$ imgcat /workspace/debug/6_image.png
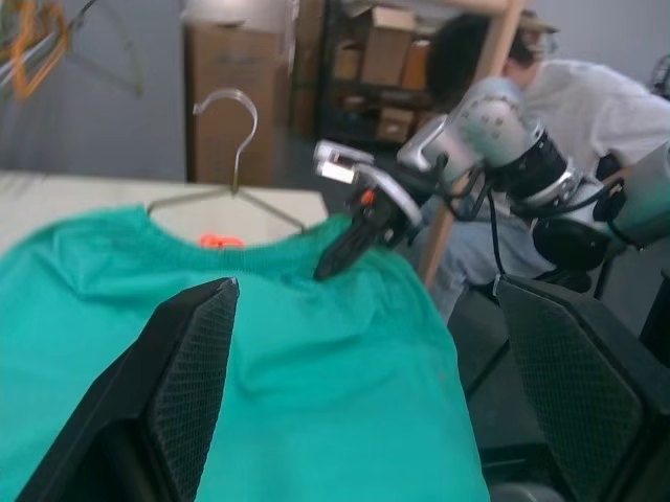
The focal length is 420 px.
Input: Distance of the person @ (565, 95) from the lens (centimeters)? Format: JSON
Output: {"value_cm": 97.3}
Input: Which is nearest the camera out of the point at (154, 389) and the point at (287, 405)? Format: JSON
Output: {"value": "point at (154, 389)"}
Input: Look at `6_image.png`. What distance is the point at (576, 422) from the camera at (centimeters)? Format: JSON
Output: {"value_cm": 7.2}
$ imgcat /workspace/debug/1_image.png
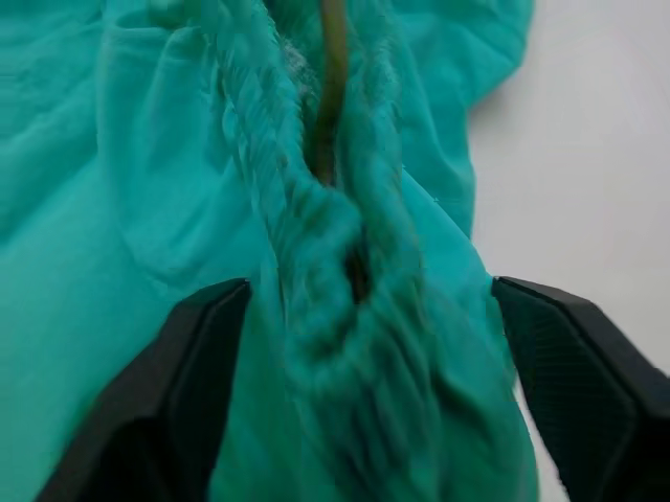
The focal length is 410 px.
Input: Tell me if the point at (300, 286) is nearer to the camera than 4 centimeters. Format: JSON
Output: {"value": false}
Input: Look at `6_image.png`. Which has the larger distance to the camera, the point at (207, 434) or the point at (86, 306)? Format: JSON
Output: {"value": "point at (86, 306)"}
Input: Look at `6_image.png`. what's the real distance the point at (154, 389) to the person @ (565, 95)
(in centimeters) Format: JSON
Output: {"value_cm": 115.3}
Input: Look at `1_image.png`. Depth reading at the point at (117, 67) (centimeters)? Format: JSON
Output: {"value_cm": 12.3}
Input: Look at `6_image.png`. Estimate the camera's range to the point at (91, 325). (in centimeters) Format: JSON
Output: {"value_cm": 33.1}
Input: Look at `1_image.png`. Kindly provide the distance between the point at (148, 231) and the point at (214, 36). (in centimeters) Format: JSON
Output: {"value_cm": 5.8}
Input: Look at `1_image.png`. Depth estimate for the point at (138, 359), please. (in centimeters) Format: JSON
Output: {"value_cm": 6.6}
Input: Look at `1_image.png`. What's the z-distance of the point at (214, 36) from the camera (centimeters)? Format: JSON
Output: {"value_cm": 11.5}
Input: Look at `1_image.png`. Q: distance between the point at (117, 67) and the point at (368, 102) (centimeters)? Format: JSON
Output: {"value_cm": 8.1}
